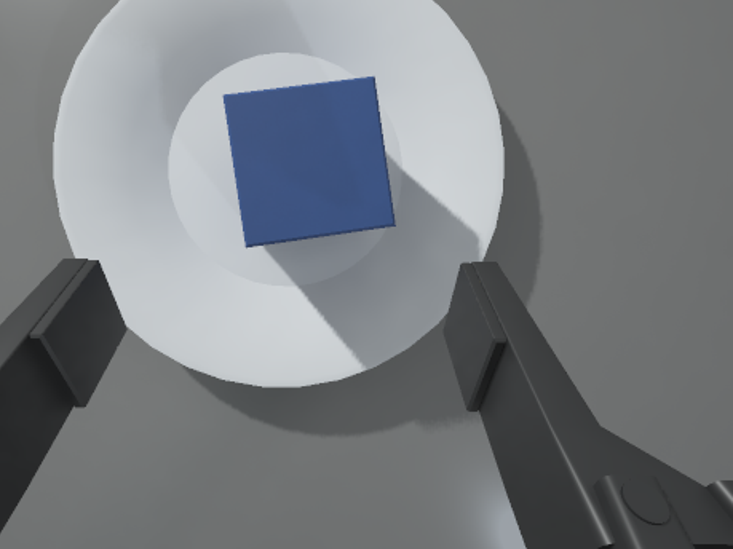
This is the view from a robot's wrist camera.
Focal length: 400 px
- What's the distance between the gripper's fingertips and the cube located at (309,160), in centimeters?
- About 5.0 cm straight-line.
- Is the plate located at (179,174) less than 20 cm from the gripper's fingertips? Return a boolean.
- True
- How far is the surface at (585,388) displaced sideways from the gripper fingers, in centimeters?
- Estimate: 13.1 cm right.
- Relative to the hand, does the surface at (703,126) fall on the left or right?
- Right, I think.
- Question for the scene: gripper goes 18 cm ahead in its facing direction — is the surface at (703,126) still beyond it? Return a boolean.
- False
